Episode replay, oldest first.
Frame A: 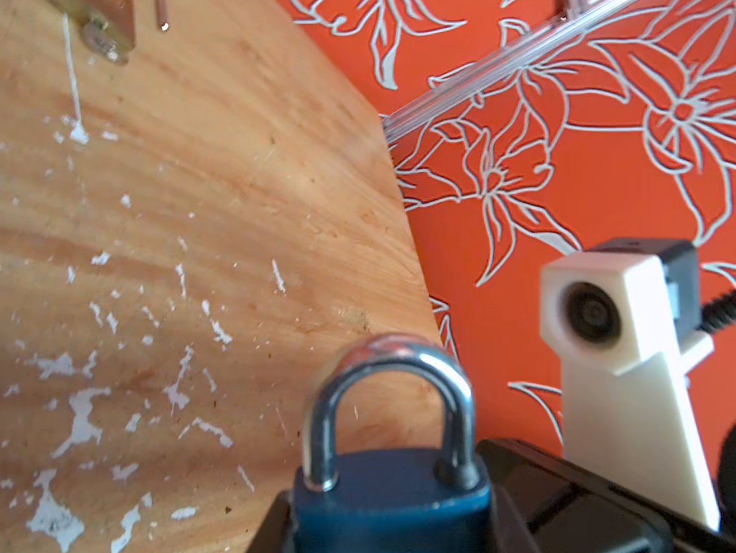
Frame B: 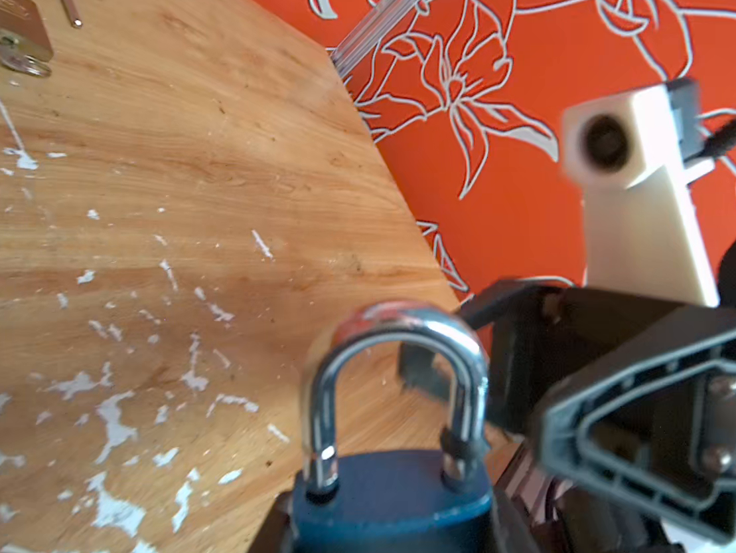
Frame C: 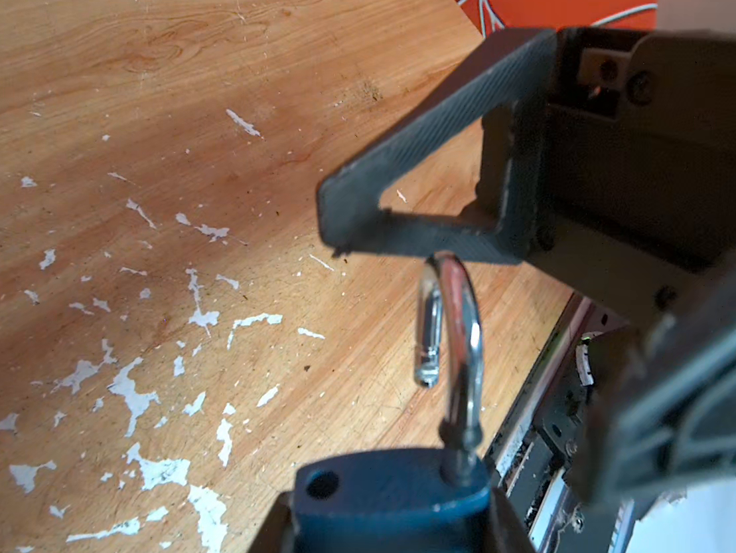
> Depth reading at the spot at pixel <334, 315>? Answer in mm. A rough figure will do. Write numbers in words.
three hundred seventeen millimetres
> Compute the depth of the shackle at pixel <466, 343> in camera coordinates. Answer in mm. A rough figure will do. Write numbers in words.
seventy-nine millimetres
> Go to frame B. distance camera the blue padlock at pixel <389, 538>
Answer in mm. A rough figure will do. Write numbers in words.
seventy-eight millimetres
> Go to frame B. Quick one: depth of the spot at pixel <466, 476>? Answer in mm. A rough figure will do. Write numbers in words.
eighty-three millimetres
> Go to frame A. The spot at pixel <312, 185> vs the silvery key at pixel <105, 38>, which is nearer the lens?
the silvery key at pixel <105, 38>
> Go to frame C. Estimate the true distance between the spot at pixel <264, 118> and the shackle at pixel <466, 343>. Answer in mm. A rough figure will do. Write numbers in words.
three hundred fourteen millimetres
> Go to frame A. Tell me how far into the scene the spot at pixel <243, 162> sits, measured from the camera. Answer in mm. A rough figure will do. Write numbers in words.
four hundred ten millimetres
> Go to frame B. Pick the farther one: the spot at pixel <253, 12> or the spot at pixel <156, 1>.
the spot at pixel <253, 12>
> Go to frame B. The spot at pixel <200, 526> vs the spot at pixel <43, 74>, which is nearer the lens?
the spot at pixel <200, 526>
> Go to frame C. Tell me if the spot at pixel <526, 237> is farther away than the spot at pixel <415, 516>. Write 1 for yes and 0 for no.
1
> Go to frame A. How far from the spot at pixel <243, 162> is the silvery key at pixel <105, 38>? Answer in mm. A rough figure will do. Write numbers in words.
one hundred thirty-four millimetres
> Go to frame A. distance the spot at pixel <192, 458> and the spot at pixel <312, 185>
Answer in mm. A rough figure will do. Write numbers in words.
three hundred twenty-one millimetres
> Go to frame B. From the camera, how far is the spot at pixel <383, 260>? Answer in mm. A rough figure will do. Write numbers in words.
five hundred seventy-five millimetres
